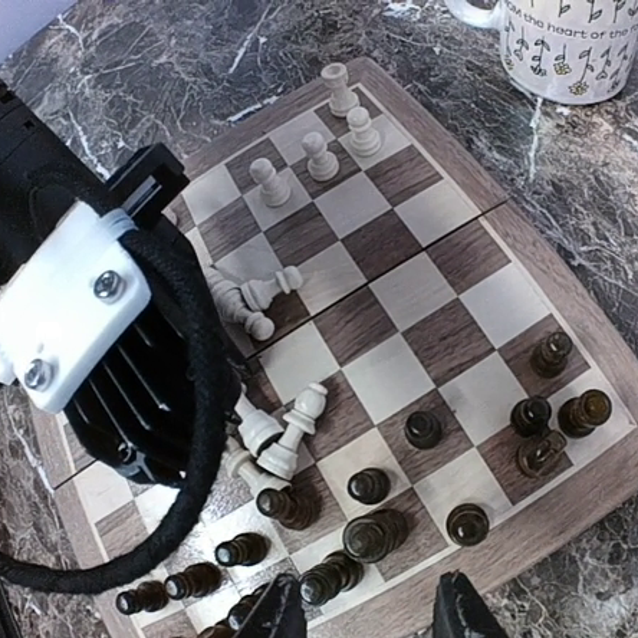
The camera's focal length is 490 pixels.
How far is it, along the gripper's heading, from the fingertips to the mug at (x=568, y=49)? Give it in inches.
8.1 inches more.
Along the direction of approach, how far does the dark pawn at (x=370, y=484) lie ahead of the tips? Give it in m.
Still 0.080 metres.
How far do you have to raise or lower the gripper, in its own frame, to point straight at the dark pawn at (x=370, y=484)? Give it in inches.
Move 1.5 inches down.
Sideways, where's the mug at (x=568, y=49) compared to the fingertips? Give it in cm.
That's 10.8 centimetres right.
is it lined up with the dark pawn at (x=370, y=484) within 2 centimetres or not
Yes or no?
No
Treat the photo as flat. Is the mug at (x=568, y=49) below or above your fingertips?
In the photo, the mug at (x=568, y=49) is above the fingertips.
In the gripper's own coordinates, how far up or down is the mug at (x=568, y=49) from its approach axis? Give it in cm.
The gripper should go 13.8 centimetres up.
